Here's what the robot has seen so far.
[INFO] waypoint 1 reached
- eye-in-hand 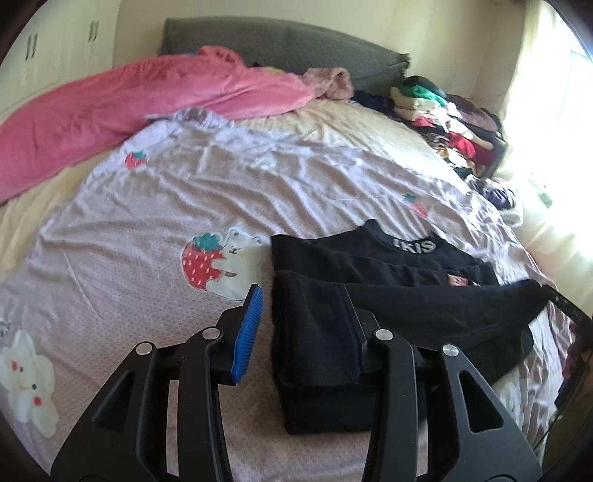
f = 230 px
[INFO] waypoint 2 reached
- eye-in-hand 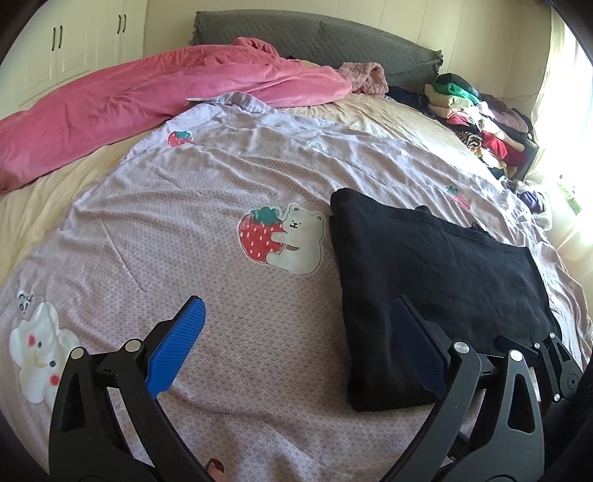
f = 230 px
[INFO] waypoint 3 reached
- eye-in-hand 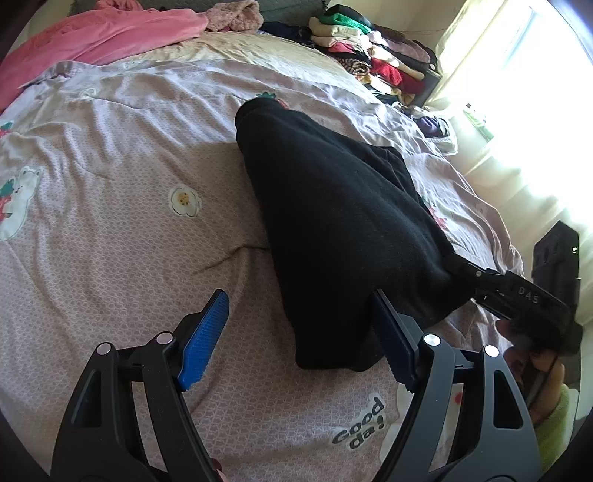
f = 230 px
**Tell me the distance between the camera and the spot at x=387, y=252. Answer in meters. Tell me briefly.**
About 0.128 m.

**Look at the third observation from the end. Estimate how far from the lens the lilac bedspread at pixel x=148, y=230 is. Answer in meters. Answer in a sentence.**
The camera is 0.234 m from the lilac bedspread at pixel x=148, y=230.

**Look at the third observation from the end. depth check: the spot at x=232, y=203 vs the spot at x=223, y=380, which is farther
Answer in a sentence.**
The spot at x=232, y=203 is farther.

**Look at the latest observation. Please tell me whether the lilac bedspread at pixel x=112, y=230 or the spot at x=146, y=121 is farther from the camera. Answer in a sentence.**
I think the spot at x=146, y=121.

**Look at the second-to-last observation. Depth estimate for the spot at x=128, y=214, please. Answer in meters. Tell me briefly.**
0.214 m, roughly.

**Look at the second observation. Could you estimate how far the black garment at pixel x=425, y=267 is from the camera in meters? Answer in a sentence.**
It's 0.201 m away.

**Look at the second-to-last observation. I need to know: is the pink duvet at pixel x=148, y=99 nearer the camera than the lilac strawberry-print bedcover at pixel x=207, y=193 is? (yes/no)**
No.

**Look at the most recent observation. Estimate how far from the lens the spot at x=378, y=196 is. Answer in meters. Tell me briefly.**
0.160 m from the camera.

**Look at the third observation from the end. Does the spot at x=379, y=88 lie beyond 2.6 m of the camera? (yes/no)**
No.

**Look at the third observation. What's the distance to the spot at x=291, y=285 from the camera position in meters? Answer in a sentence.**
I'd say 0.131 m.

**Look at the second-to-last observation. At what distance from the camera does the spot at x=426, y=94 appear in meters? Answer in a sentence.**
Its depth is about 1.402 m.

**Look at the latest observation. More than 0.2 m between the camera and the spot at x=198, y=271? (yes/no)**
No.

